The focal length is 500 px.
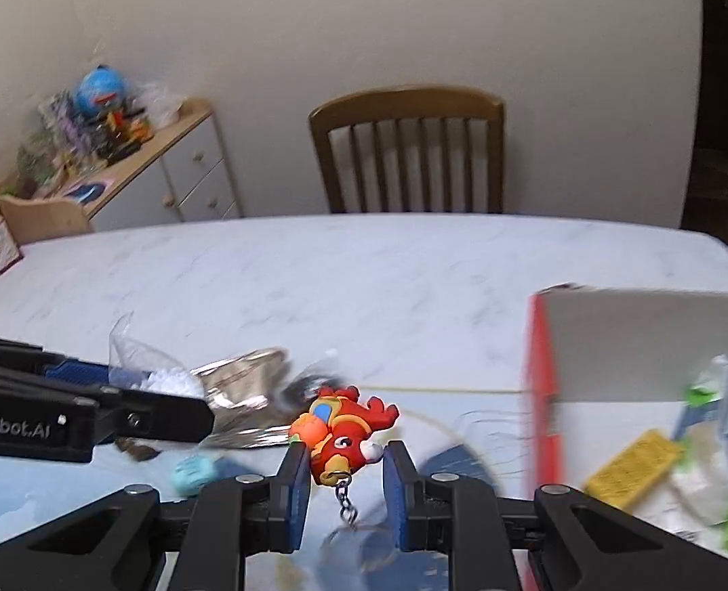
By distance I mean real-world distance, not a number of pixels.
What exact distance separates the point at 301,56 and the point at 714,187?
2074mm

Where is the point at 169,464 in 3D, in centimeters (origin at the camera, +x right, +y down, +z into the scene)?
(-15.7, 13.5, 37.3)

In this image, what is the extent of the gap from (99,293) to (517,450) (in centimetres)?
53.9

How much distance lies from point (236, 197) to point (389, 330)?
0.987m

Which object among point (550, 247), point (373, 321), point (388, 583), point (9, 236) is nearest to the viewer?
point (388, 583)

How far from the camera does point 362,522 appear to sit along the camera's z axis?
0.317m

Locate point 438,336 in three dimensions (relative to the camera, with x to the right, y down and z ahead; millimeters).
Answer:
(67, 37, 452)

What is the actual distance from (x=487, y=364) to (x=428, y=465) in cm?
11.0

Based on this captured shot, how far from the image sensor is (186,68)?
112.4cm

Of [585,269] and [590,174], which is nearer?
[585,269]

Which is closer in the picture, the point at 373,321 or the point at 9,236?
the point at 373,321

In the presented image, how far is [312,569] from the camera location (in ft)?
0.961

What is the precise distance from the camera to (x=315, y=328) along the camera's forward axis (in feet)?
1.588

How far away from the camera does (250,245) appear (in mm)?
629

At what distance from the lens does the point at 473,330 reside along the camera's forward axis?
0.452 m

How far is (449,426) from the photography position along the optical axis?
0.372 metres

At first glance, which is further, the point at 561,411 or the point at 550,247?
the point at 550,247

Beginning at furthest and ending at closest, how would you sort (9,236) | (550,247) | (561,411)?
(9,236), (550,247), (561,411)

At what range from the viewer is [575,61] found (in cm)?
95.1

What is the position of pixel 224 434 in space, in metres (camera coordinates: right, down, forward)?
(-0.108, 0.107, 0.373)

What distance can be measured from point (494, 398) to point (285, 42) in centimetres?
98.2

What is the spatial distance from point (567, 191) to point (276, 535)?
121.0 cm

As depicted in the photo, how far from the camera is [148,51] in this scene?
1.101 m
